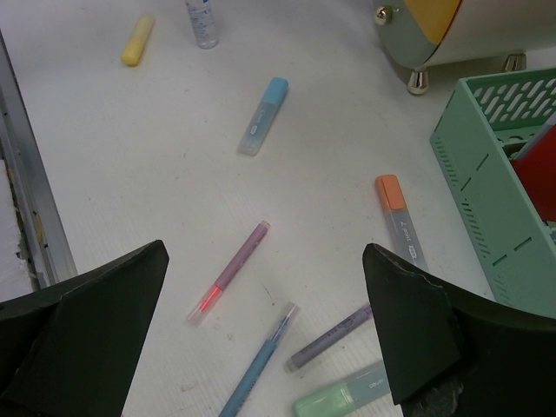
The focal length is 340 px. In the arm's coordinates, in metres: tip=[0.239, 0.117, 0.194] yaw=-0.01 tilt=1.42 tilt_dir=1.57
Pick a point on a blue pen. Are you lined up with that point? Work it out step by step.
Blue pen: at (259, 360)
Where the gripper would land if lowered vertically: (278, 333)
Gap right in the picture ≈ -0.017 m
Gap up in the picture ≈ -0.022 m
Picture right, in the arm's axes = (cos(yaw), sin(yaw)) = (cos(-0.01), sin(-0.01)) = (1.000, -0.010)
Picture up, in the arm's axes = (-sin(yaw), cos(yaw)) = (0.010, 1.000)
Move = gap right · picture right + gap up · picture up = -0.017 · (1.000, -0.010) + (-0.022) · (0.010, 1.000) = (-0.017, -0.022) m
New position = tip + move = (0.239, 0.117) + (-0.017, -0.022) = (0.222, 0.095) m
Distance to move = √((-0.017)² + (-0.022)²) = 0.028 m
Lined up (within 0.02 m)? 0.028 ≥ 0.02, so no
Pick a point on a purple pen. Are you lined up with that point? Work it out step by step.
Purple pen: at (334, 335)
Where the gripper would land if lowered vertically: (278, 333)
Gap right in the picture ≈ 0.049 m
Gap up in the picture ≈ -0.003 m
Picture right, in the arm's axes = (cos(yaw), sin(yaw)) = (cos(-0.01), sin(-0.01)) = (1.000, -0.010)
Picture up, in the arm's axes = (-sin(yaw), cos(yaw)) = (0.010, 1.000)
Move = gap right · picture right + gap up · picture up = 0.049 · (1.000, -0.010) + (-0.003) · (0.010, 1.000) = (0.049, -0.003) m
New position = tip + move = (0.239, 0.117) + (0.049, -0.003) = (0.288, 0.114) m
Distance to move = √(0.049² + (-0.003)²) = 0.049 m
Lined up (within 0.02 m)? 0.049 ≥ 0.02, so no
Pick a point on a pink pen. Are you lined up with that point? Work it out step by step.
Pink pen: at (230, 272)
Where the gripper would land if lowered vertically: (278, 333)
Gap right in the picture ≈ -0.047 m
Gap up in the picture ≈ 0.057 m
Picture right, in the arm's axes = (cos(yaw), sin(yaw)) = (cos(-0.01), sin(-0.01)) = (1.000, -0.010)
Picture up, in the arm's axes = (-sin(yaw), cos(yaw)) = (0.010, 1.000)
Move = gap right · picture right + gap up · picture up = -0.047 · (1.000, -0.010) + 0.057 · (0.010, 1.000) = (-0.046, 0.057) m
New position = tip + move = (0.239, 0.117) + (-0.046, 0.057) = (0.193, 0.174) m
Distance to move = √((-0.046)² + 0.057²) = 0.073 m
Lined up (within 0.02 m)? 0.073 ≥ 0.02, so no
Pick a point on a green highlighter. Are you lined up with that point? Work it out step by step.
Green highlighter: at (343, 395)
Where the gripper would land if lowered vertically: (278, 333)
Gap right in the picture ≈ 0.051 m
Gap up in the picture ≈ -0.048 m
Picture right, in the arm's axes = (cos(yaw), sin(yaw)) = (cos(-0.01), sin(-0.01)) = (1.000, -0.010)
Picture up, in the arm's axes = (-sin(yaw), cos(yaw)) = (0.010, 1.000)
Move = gap right · picture right + gap up · picture up = 0.051 · (1.000, -0.010) + (-0.048) · (0.010, 1.000) = (0.051, -0.049) m
New position = tip + move = (0.239, 0.117) + (0.051, -0.049) = (0.290, 0.068) m
Distance to move = √(0.051² + (-0.049)²) = 0.071 m
Lined up (within 0.02 m)? 0.071 ≥ 0.02, so no
